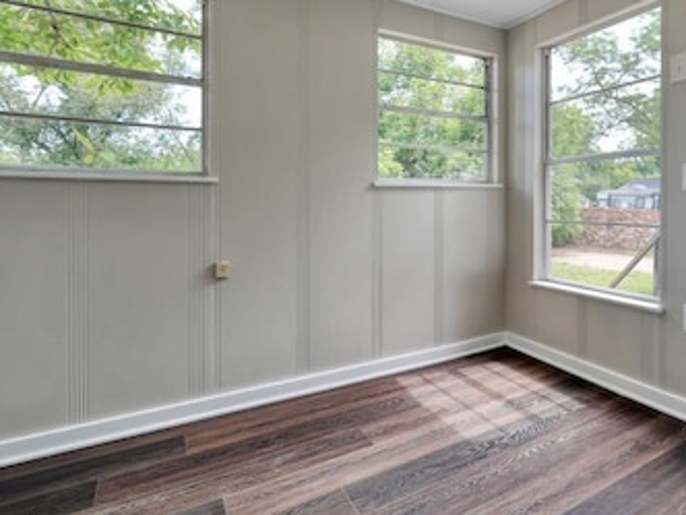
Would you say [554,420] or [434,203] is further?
[434,203]

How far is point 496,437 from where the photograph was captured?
2056mm

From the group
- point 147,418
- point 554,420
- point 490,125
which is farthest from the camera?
point 490,125

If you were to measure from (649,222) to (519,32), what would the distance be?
1.58 metres

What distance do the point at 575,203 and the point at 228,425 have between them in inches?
86.6

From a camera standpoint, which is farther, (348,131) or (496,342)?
(496,342)

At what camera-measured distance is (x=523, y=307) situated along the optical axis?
3.01 meters

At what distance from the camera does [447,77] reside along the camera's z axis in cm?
289

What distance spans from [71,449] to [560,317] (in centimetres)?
245

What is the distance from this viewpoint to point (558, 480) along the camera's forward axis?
170 cm

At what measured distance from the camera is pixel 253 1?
7.91ft

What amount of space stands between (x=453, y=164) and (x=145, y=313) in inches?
73.8

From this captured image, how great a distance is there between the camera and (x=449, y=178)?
2987 millimetres

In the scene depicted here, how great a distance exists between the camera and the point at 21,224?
227 cm

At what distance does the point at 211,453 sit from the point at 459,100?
92.8 inches

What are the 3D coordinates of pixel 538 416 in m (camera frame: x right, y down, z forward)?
(0.97, 0.77, 2.18)

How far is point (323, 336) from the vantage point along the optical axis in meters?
2.76

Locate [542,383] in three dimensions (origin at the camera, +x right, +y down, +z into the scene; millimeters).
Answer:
(1162, 716, 2532)

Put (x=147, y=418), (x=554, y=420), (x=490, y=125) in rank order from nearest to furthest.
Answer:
1. (x=554, y=420)
2. (x=147, y=418)
3. (x=490, y=125)

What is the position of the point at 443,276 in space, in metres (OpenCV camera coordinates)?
(0.70, 0.11, 2.99)

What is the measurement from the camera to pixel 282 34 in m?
2.48

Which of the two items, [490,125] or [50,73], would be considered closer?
[50,73]

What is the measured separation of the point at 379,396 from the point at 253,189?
1.27 metres
